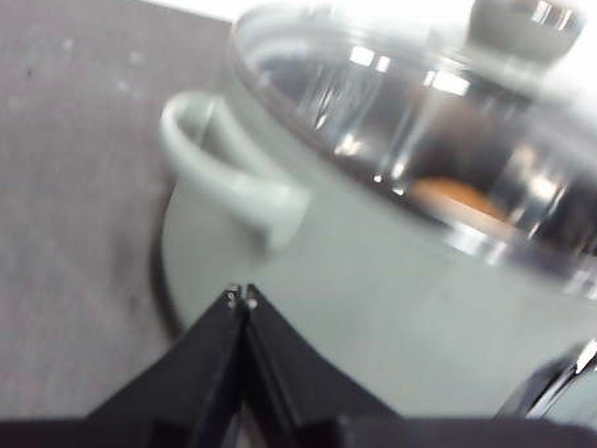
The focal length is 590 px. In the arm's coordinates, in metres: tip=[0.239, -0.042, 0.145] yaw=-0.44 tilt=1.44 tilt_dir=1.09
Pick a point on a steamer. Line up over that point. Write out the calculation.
Steamer: at (337, 263)
Where the gripper would land: below the image
Offset right in the image ≈ 0.042 m
Offset up in the image ≈ 0.077 m
Image right, in the arm's axes = (cos(yaw), sin(yaw)) = (cos(-0.44), sin(-0.44)) = (0.905, -0.426)
Image up, in the arm's axes = (-sin(yaw), cos(yaw)) = (0.426, 0.905)
Move = offset right · image right + offset up · image up = 0.042 · (0.905, -0.426) + 0.077 · (0.426, 0.905) = (0.071, 0.052) m
New position = tip + move = (0.239, -0.042) + (0.071, 0.052) = (0.310, 0.010) m
Distance to move = √(0.071² + 0.052²) = 0.088 m
Lined up before moving (within 0.02 m)? 0.088 ≥ 0.02, so no
